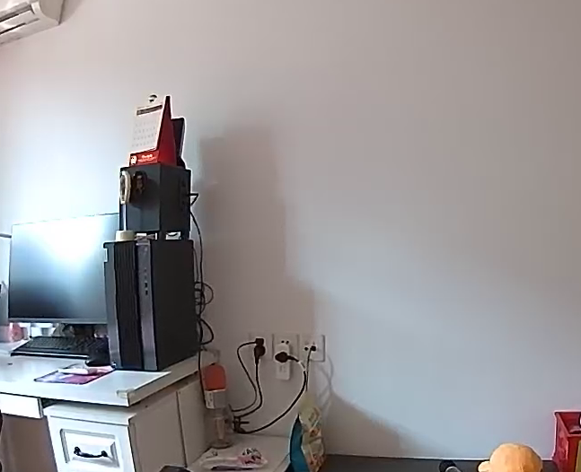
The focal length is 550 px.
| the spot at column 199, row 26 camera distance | 75.0 inches |
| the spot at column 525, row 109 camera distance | 61.5 inches |
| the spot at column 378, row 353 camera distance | 64.8 inches |
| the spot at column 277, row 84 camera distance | 70.8 inches |
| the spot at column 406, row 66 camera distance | 66.1 inches |
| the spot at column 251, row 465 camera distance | 57.5 inches |
